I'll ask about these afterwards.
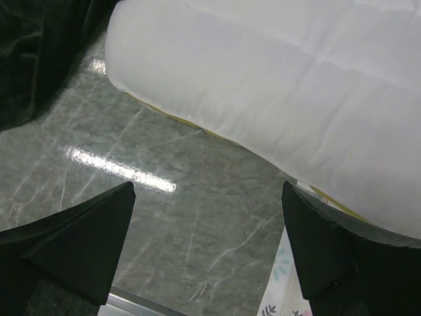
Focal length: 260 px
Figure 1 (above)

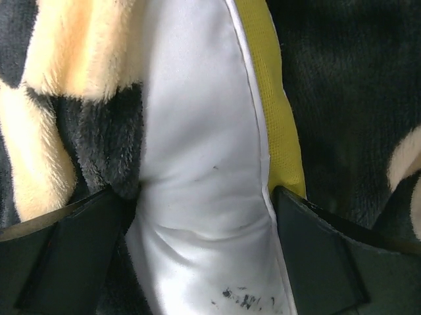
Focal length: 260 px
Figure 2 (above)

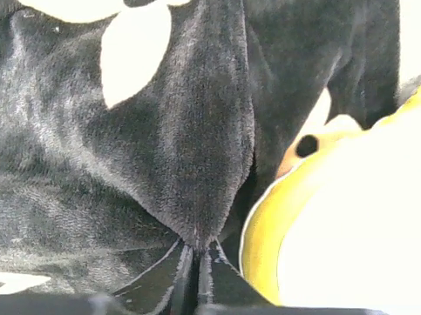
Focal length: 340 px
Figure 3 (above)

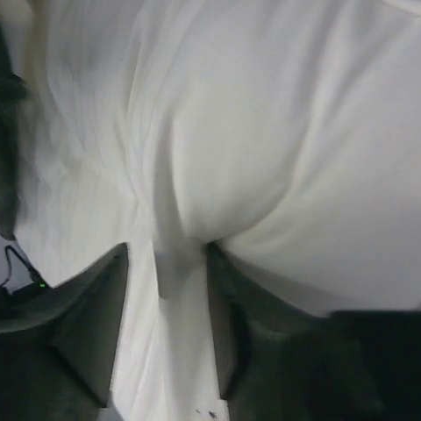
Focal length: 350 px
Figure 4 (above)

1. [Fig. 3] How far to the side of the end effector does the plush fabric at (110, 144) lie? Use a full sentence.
The left-right offset of the plush fabric at (110, 144) with respect to the end effector is 5.7 cm to the left.
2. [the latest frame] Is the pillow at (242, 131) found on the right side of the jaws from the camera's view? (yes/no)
yes
